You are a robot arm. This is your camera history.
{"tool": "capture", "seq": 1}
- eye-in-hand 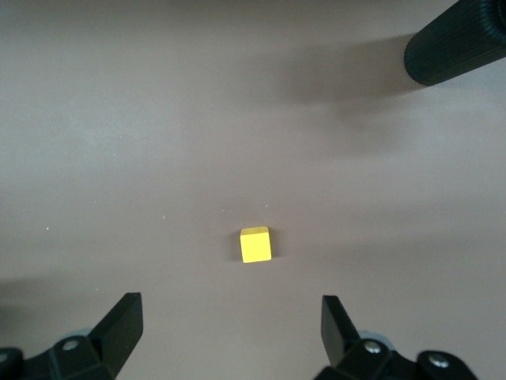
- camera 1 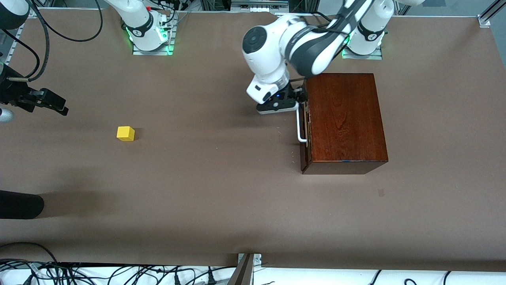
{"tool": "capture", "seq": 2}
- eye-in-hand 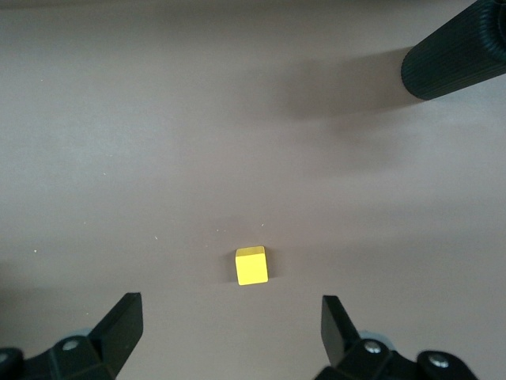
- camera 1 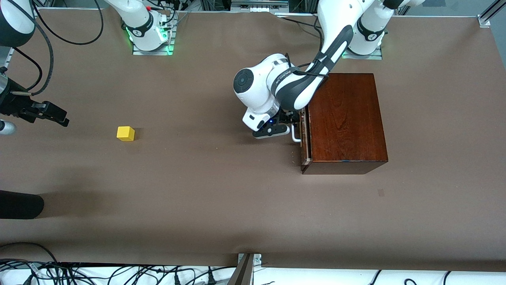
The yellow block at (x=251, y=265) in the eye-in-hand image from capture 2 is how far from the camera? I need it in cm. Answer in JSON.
{"answer_cm": 50.2}
